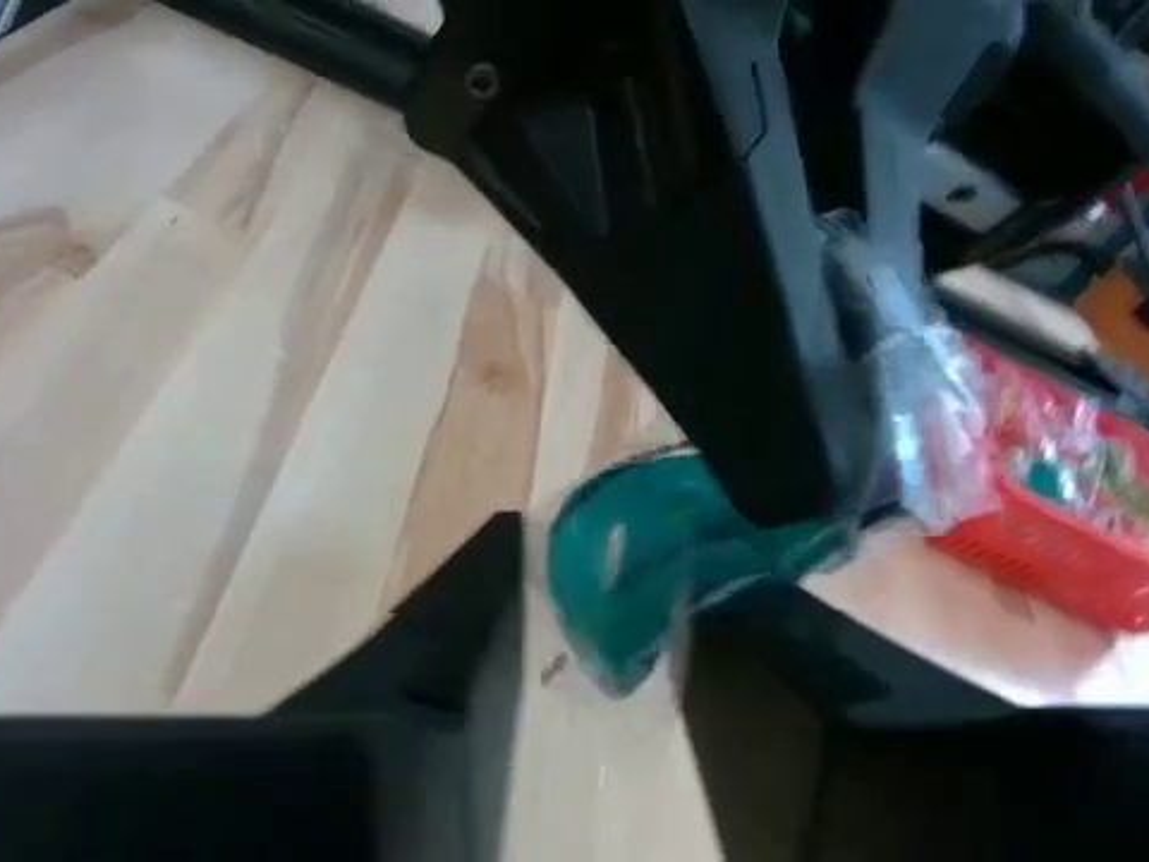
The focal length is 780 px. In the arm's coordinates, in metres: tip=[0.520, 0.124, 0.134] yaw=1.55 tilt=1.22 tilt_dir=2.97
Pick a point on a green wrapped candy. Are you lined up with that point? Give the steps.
Green wrapped candy: pixel (642, 566)
Going straight down, the gripper lands at: (612, 559)
Offset right in the image ≈ -0.003 m
Offset up in the image ≈ -0.009 m
Image right, in the arm's axes = (cos(yaw), sin(yaw)) = (cos(1.55), sin(1.55)) = (0.021, 1.000)
Image up, in the arm's axes = (-sin(yaw), cos(yaw)) = (-1.000, 0.021)
Move = offset right × image right + offset up × image up = -0.003 × (0.021, 1.000) + (-0.009) × (-1.000, 0.021) = (0.009, -0.003) m
Target = tip + move = (0.520, 0.124) + (0.009, -0.003) = (0.529, 0.121) m
Length of the move = √(0.009² + (-0.003)²) = 0.009 m
Lined up (within 0.02 m)? 0.009 < 0.02, so yes
